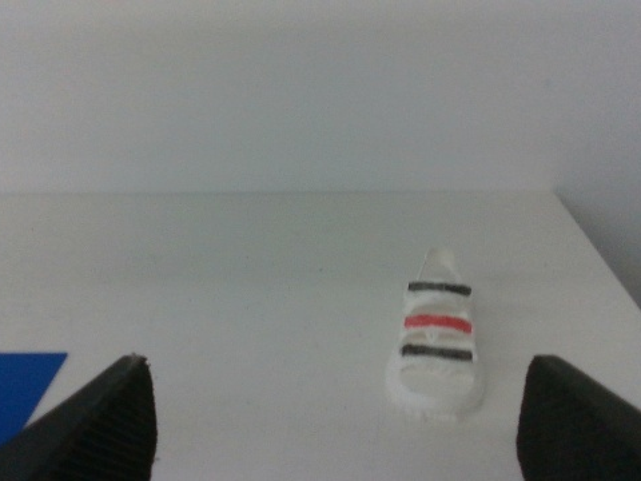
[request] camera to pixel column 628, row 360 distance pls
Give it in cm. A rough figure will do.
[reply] 40 centimeters
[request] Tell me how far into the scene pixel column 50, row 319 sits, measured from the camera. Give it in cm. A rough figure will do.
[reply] 44 centimeters
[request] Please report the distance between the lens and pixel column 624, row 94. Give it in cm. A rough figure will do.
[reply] 61 centimeters
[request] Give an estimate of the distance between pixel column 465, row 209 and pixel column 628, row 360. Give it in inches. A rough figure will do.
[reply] 10 inches
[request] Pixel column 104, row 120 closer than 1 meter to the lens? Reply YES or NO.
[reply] YES
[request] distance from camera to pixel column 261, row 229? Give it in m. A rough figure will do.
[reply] 0.57 meters
